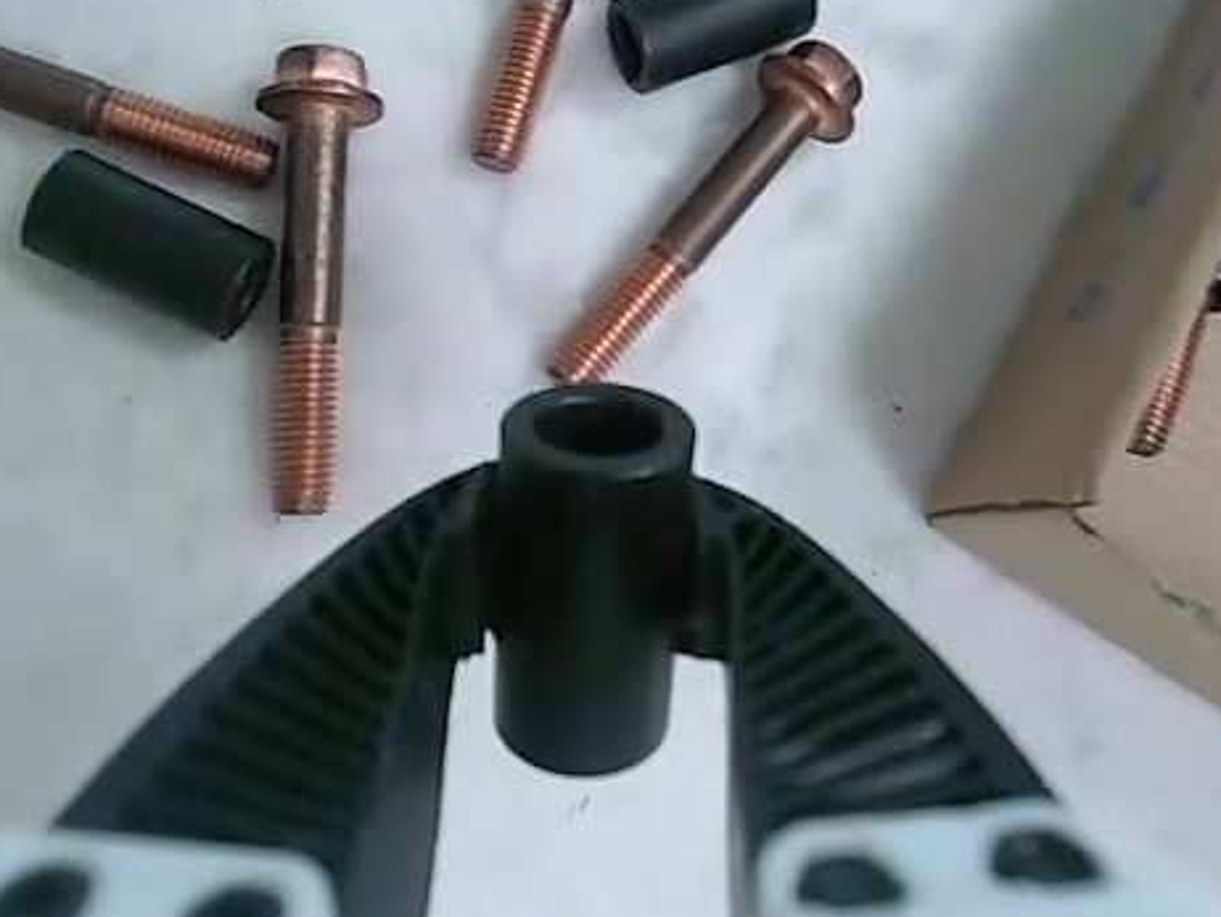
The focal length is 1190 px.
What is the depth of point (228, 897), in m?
0.07
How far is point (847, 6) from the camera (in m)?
0.23
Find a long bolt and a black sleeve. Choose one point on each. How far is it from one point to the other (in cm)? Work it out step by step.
Long bolt: at (25, 83), depth ≈ 19.2 cm
Black sleeve: at (595, 643), depth ≈ 12.2 cm
Gap in the image plane ≈ 11.8 cm
Depth gap = 19.2 - 12.2 = 7.0 cm
Total distance = √(gap in the image plane² + depth gap²) = √(11.8² + 7.0²) = 13.7 cm
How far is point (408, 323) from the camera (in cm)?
20.4
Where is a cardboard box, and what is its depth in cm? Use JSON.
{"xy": [1095, 297], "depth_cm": 19.7}
